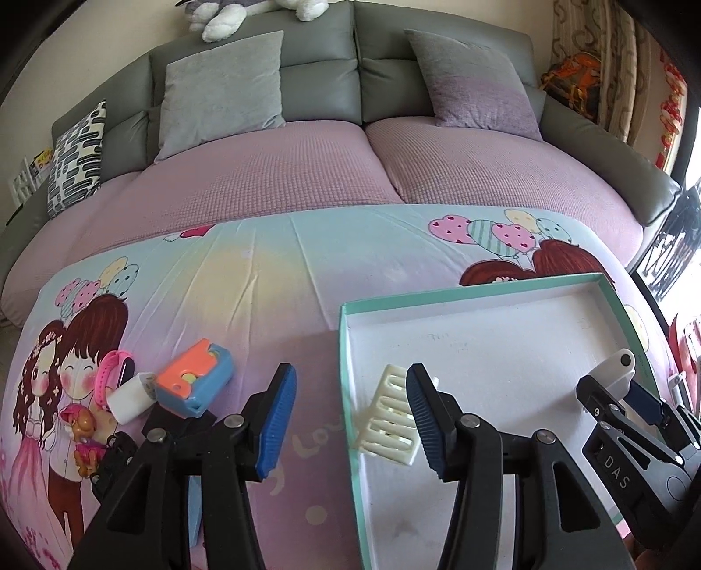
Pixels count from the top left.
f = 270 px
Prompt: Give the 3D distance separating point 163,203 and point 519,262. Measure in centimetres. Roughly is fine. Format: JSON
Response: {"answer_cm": 57}

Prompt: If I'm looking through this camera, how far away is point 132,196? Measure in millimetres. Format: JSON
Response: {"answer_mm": 440}

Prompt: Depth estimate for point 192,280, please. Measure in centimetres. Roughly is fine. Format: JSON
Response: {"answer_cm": 25}

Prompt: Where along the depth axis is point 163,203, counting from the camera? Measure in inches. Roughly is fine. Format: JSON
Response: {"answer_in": 15}

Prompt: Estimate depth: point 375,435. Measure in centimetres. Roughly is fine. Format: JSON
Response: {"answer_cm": 12}

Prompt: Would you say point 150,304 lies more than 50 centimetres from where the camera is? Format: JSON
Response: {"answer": false}

